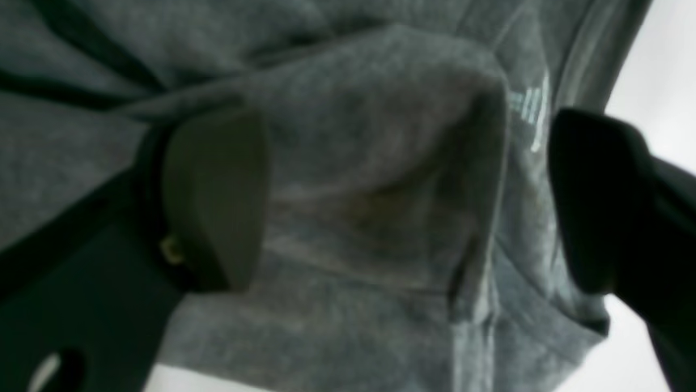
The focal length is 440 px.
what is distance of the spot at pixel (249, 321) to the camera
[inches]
5.7 inches
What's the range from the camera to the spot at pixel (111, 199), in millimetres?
75 millimetres
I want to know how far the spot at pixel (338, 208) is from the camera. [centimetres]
13.2 centimetres
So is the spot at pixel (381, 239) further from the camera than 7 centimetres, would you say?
yep
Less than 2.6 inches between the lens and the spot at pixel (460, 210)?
nope
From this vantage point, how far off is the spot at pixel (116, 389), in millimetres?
73 millimetres
